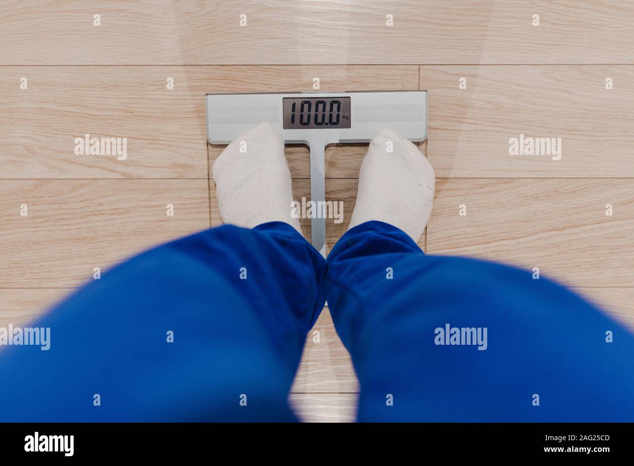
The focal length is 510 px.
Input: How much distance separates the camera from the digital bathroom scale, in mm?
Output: Around 673mm
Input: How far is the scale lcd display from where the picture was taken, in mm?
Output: Around 672mm
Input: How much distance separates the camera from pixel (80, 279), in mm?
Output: Around 698mm
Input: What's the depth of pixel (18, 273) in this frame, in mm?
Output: Around 699mm
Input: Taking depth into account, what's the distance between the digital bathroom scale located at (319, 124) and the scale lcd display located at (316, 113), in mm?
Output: Around 16mm
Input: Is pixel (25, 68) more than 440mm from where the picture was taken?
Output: Yes
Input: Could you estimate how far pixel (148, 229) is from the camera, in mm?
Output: Around 691mm
